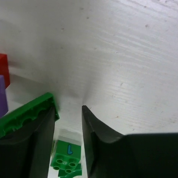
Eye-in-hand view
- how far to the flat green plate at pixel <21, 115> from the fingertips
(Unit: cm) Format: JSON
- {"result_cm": 4.6}
